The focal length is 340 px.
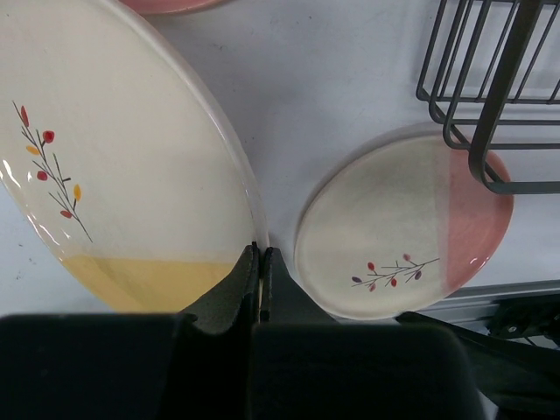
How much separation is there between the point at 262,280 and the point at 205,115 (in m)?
0.063

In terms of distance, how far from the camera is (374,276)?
0.345 meters

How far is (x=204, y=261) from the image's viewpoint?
0.527 feet

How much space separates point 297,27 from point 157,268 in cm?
16.8

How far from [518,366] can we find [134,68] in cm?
20.4

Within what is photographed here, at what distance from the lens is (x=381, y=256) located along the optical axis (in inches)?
13.06

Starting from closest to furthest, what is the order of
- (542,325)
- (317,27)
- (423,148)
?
(317,27)
(423,148)
(542,325)

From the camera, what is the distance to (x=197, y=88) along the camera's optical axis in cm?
12.2

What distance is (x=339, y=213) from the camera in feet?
0.970

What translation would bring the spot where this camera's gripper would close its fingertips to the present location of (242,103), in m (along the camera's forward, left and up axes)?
(0.087, 0.019, 0.093)

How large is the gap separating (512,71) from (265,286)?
130 millimetres

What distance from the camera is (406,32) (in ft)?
0.744

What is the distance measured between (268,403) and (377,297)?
1.175 feet

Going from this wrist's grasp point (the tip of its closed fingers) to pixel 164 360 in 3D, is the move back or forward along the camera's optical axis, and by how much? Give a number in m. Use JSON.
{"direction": "back", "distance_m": 0.116}

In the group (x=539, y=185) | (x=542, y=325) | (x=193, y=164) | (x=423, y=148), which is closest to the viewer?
(x=193, y=164)

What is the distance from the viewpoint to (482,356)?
0.538 feet

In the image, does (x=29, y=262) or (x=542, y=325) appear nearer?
(x=29, y=262)

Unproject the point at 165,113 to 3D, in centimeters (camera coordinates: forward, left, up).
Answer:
(12.7, 4.2, 3.7)

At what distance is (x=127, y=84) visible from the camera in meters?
0.126

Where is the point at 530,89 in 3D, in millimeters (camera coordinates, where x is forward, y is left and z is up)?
(263, -196, 95)

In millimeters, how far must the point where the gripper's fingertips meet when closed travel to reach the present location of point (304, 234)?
155

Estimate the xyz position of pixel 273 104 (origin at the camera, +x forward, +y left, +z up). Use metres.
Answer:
(0.240, 0.004, 0.076)

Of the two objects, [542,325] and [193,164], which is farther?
[542,325]

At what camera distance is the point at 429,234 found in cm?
32.5

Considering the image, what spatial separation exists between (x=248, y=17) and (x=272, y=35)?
1.8 centimetres

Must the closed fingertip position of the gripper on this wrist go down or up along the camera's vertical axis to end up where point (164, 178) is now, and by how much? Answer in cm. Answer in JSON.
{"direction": "up", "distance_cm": 3.1}

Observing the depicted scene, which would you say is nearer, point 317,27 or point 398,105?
point 317,27
